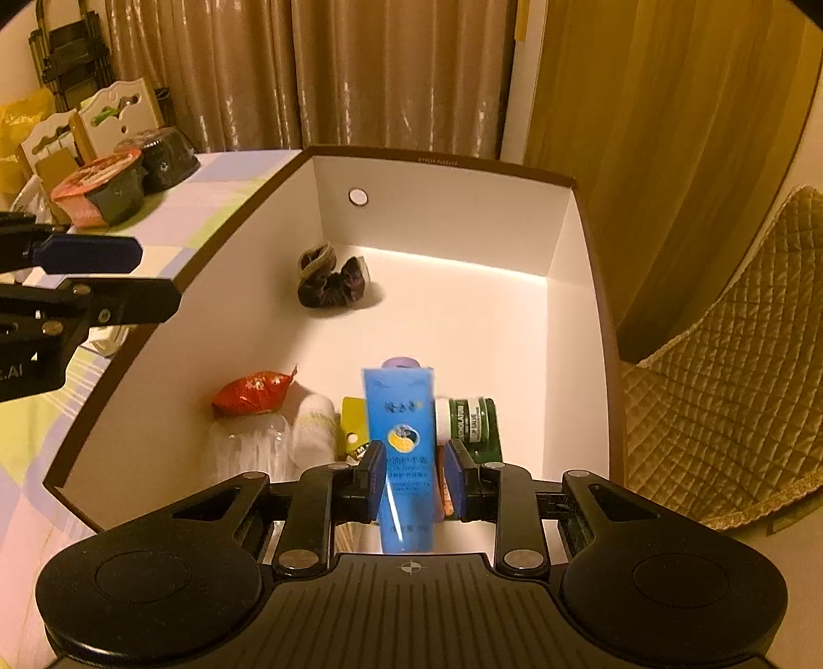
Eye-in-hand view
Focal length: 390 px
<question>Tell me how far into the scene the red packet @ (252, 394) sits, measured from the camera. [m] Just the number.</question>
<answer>0.243</answer>
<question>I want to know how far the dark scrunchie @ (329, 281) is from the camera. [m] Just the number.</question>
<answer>0.316</answer>
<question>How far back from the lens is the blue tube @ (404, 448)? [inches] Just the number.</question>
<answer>8.8</answer>
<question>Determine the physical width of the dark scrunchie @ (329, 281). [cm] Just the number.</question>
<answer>6.1</answer>
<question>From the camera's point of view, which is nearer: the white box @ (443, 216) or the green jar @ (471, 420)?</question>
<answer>green jar</answer>
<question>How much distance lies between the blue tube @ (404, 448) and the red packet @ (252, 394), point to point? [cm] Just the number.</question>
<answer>10.8</answer>
